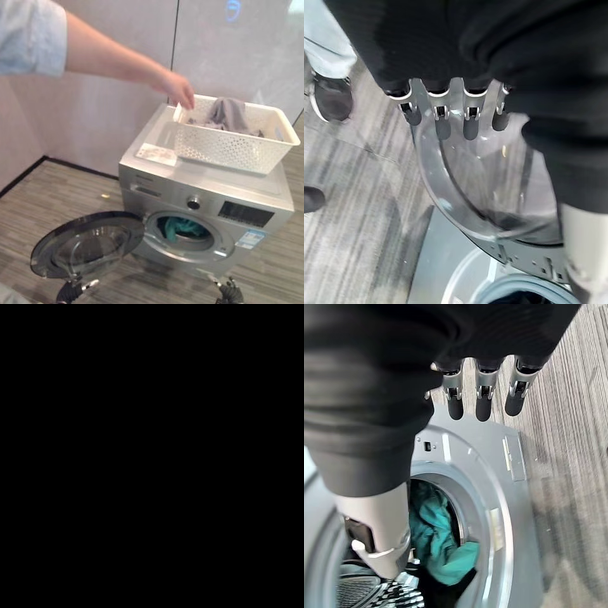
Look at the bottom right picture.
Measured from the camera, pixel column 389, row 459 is 6.3 cm away.
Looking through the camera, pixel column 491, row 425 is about 51.3 cm away.
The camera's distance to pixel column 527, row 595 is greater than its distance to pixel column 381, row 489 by 42.4 cm.
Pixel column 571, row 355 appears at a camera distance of 61.2 cm.
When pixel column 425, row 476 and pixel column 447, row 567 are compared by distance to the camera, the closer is pixel column 425, row 476.
